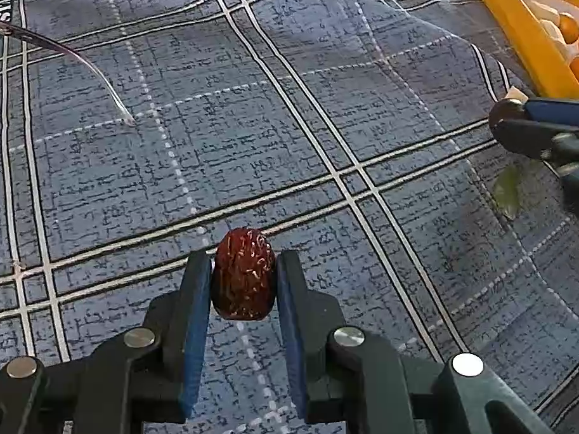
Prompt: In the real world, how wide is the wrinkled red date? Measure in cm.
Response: 1.9 cm

